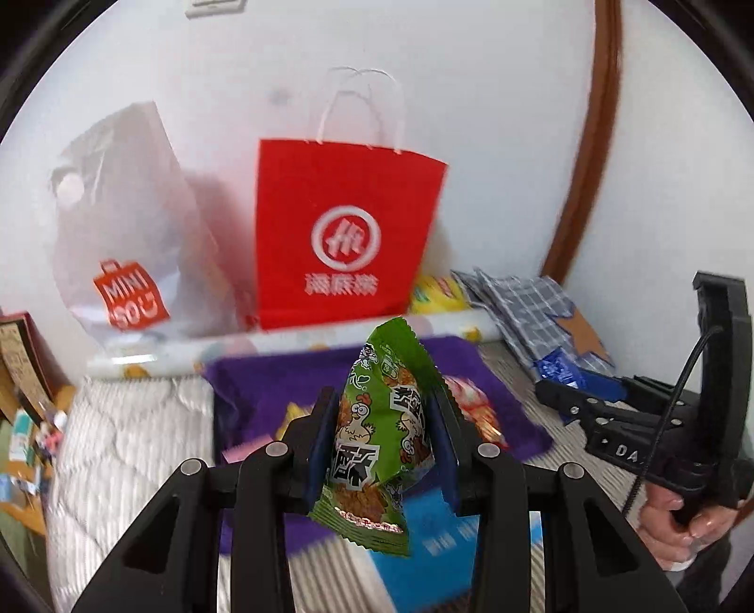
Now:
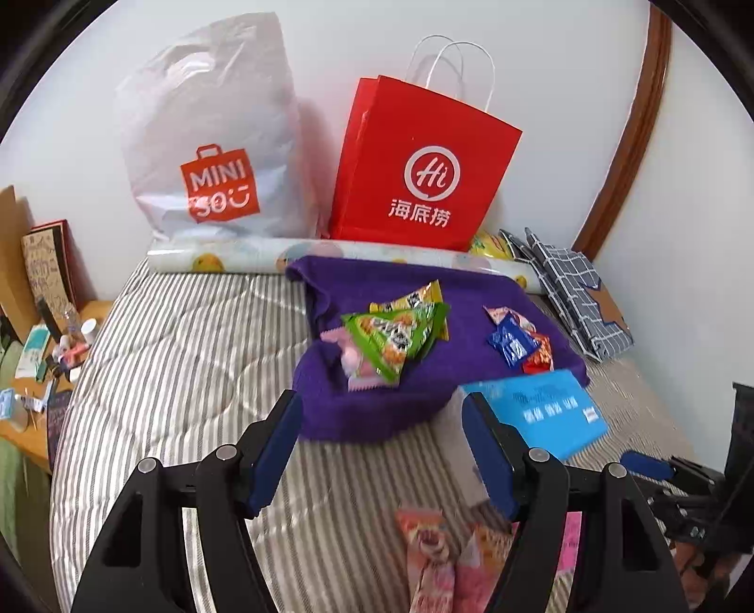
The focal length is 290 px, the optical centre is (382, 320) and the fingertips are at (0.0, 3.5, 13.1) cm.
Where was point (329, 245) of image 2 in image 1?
[243, 342]
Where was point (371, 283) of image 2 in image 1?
[286, 379]
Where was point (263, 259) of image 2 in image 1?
[181, 365]
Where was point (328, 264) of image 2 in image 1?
[240, 366]
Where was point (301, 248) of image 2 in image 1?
[215, 349]
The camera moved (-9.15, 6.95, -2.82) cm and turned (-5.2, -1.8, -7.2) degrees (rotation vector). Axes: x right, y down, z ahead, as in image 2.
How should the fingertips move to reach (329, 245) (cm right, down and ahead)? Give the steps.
Same point in image 1: (243, 342)
Lens distortion: too large to triangulate
Depth ~ 34.9 cm
Right of the camera ~ -6.5 cm
Down from the camera ~ -9.3 cm
From the fingertips = (right, down, depth) - fingertips = (-6.5, -9.3, 34.9) - (0.0, 3.5, 13.1) = (-6.5, -12.8, 21.8) cm
If I closed now, would that point be between the fingertips? no
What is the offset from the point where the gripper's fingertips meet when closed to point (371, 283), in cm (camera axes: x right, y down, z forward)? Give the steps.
Same point in image 1: (286, 379)
Lens distortion: small
Corrected for the turn = (286, 379) rotated by (5.2, 1.8, 7.2) degrees = (292, 340)
Shift in x = 292 - 371 = -79 px
Pixels from centre = 292 - 382 = -90 px
Depth = (focal length * move right - pixels from centre * move ahead) / shift = (290 * (-9.15) - (-90) * (-2.82)) / (-79) = (-2653.5 - 253.8) / (-79) = -2907.3 / (-79) = 36.8 cm
Right of the camera = (x - centre x) * depth / focal length = (371 - 382) * 36.8 / 290 = -1.4 cm
Down from the camera = (y - centre y) * depth / focal length = (283 - 320) * 36.8 / 290 = -4.7 cm
From the fingertips = (right, down, depth) - fingertips = (-1.4, -4.7, 36.8) - (0.0, 3.5, 13.1) = (-1.4, -8.2, 23.7) cm
If I closed now, would that point be between the fingertips? no
